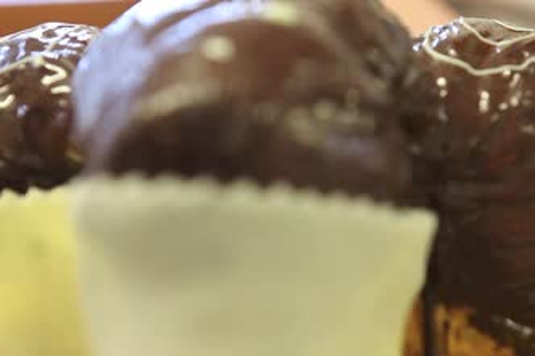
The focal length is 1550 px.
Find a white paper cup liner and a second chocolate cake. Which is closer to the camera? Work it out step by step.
White paper cup liner: pixel (242, 290), depth: about 37.9 cm
Second chocolate cake: pixel (519, 198), depth: about 46.2 cm
Comparison: 37.9 < 46.2
Closer: white paper cup liner
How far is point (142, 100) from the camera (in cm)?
37.8
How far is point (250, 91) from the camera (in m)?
0.377
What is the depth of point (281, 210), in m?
0.371
